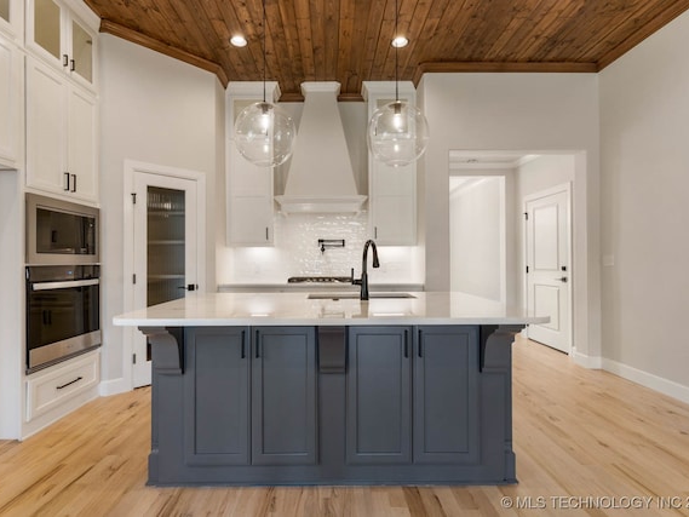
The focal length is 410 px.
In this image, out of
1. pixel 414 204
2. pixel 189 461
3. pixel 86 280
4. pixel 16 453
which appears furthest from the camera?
pixel 414 204

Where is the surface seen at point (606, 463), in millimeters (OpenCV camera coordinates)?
(1499, 1174, 2388)

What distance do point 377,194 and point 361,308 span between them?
9.16 feet

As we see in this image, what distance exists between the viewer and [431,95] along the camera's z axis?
4337 mm

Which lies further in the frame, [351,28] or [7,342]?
[351,28]

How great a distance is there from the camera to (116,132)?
11.5ft

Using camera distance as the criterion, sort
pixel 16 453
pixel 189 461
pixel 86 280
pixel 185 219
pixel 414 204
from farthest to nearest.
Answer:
pixel 414 204 > pixel 185 219 > pixel 86 280 > pixel 16 453 > pixel 189 461

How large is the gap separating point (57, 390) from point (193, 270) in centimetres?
150

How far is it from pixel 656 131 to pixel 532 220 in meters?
2.26

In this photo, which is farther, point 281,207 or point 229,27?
point 281,207

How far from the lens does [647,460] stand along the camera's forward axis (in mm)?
2423

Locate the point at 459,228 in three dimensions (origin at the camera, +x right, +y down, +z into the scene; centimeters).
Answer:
(231, -61, 830)

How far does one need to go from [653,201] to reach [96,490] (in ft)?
15.2

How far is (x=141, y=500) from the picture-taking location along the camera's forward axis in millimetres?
1939

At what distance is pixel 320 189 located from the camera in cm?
469

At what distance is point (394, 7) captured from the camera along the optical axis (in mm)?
3325

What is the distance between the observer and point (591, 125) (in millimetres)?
4373

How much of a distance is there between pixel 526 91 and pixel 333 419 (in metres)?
3.96

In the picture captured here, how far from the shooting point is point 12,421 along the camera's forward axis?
2.60 meters

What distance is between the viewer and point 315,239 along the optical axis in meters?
5.15

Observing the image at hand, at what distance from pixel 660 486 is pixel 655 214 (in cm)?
243

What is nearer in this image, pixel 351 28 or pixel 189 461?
pixel 189 461

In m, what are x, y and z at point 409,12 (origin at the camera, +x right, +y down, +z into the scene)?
(0.54, -2.04, 3.40)
